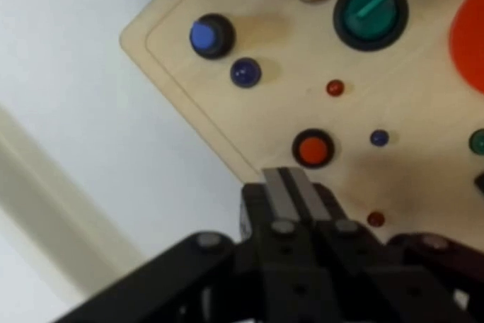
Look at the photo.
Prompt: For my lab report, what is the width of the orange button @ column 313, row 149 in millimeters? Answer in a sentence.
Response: The breadth of the orange button @ column 313, row 149 is about 14 millimeters.

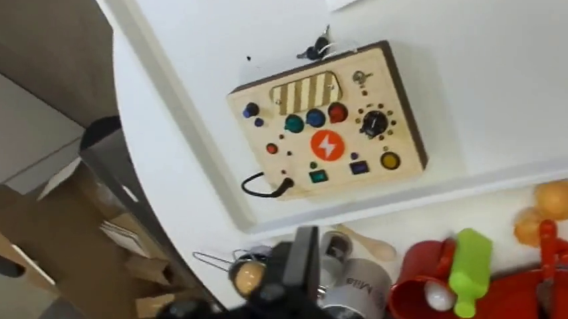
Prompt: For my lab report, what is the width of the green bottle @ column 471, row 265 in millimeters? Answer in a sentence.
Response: The breadth of the green bottle @ column 471, row 265 is about 45 millimeters.

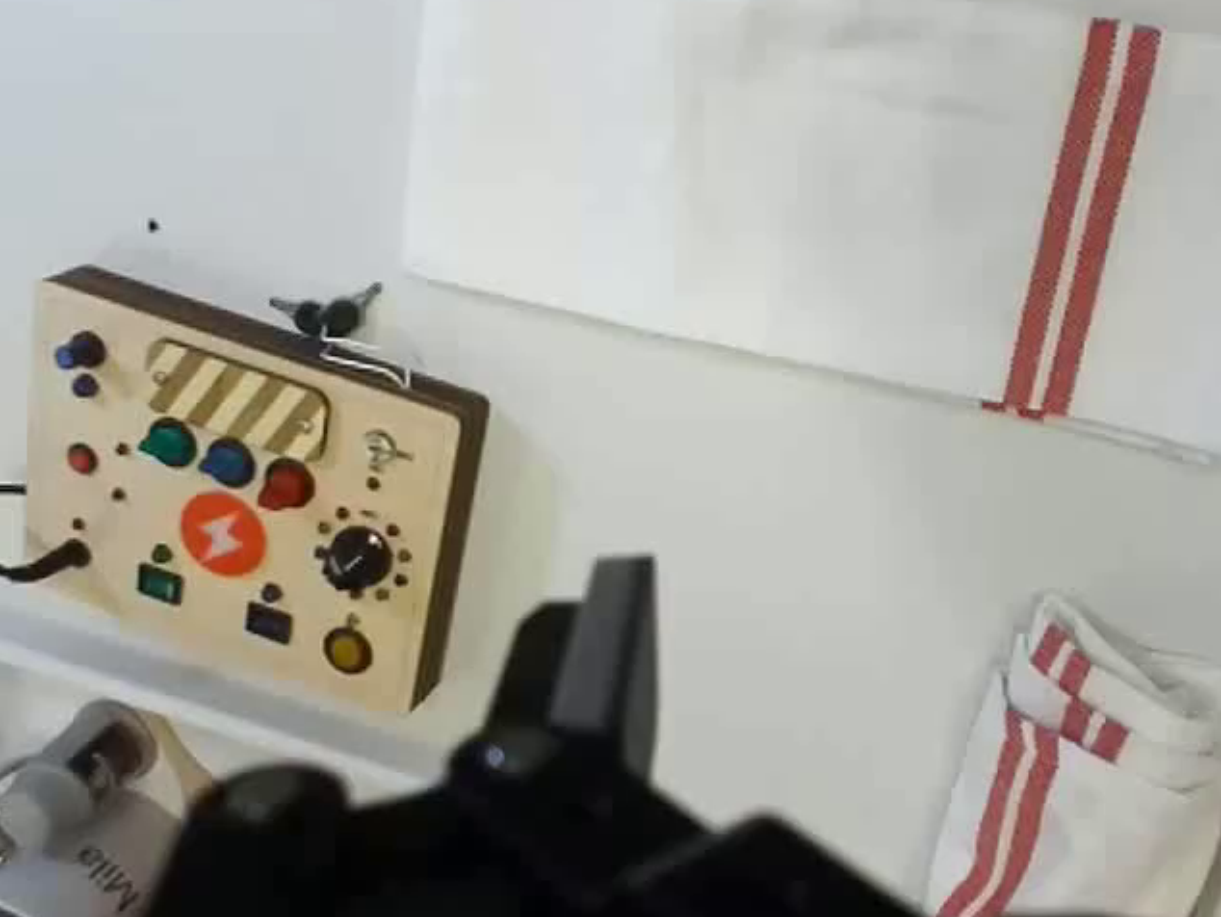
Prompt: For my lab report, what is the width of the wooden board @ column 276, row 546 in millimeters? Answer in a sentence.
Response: The breadth of the wooden board @ column 276, row 546 is about 200 millimeters.

